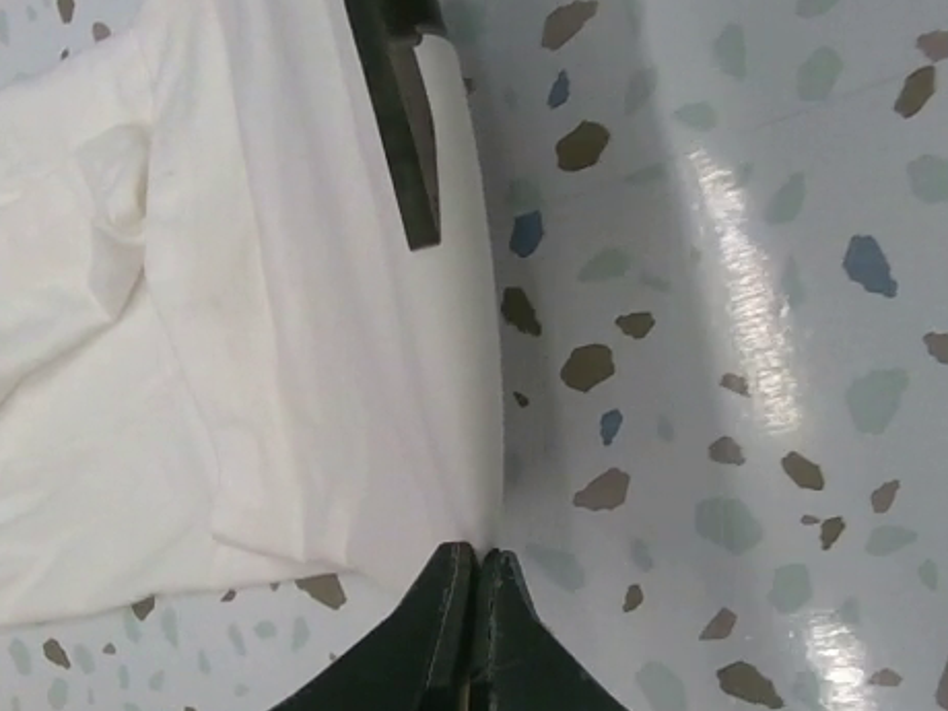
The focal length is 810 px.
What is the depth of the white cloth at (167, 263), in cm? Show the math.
Physical size ~ 24.0 cm
Endpoints: (144, 2), (196, 589)
Apparent size = sqrt((196 - 144)**2 + (589 - 2)**2) = 589 px
Depth = focal length * physical size / apparent size = 810 * 24.0 / 589 = 33.0 cm
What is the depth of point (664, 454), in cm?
25.2
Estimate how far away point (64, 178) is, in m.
0.342
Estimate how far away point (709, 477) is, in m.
0.246
